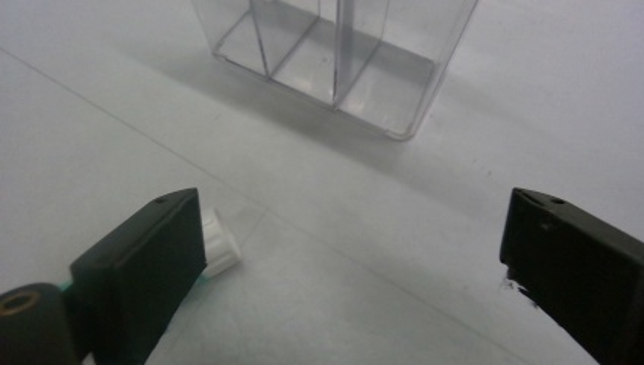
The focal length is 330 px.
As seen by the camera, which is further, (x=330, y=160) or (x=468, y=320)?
(x=330, y=160)

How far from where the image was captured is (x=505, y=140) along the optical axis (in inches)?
6.65

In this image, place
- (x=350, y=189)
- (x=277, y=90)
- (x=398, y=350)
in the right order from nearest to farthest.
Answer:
1. (x=398, y=350)
2. (x=350, y=189)
3. (x=277, y=90)

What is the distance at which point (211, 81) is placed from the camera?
0.610 feet

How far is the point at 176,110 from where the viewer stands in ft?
0.584

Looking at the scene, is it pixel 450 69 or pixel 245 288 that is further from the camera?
pixel 450 69

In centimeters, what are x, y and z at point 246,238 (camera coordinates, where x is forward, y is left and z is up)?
(14.9, 3.4, -2.5)

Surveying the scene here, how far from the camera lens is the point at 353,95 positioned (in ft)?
0.595

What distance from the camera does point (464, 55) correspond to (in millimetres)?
193

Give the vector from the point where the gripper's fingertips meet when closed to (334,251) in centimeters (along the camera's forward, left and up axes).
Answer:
(3.4, 0.3, -2.4)

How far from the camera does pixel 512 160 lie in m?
0.164

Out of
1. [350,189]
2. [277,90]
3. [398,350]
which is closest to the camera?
[398,350]

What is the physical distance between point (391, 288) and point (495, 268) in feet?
0.154

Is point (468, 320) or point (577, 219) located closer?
point (577, 219)

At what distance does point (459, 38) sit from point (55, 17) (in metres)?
0.253

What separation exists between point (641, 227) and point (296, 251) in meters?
0.157

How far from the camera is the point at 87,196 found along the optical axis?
0.158 metres

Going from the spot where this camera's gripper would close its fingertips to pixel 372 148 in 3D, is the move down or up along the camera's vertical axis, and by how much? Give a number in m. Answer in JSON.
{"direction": "up", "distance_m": 0.024}

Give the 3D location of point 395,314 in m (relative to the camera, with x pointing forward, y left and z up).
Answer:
(0.135, -0.031, -0.054)

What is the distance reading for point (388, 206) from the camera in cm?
15.5

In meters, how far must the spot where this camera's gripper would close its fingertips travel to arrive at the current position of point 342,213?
0.042

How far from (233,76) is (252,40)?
0.029 metres

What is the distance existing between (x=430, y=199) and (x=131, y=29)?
0.668 feet

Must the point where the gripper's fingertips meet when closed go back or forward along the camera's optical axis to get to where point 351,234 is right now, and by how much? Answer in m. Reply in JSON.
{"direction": "forward", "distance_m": 0.037}

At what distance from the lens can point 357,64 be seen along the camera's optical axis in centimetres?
18.7

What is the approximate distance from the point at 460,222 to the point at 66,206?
186 mm

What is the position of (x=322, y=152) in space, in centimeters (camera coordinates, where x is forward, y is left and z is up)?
(16.7, -0.1, 1.5)
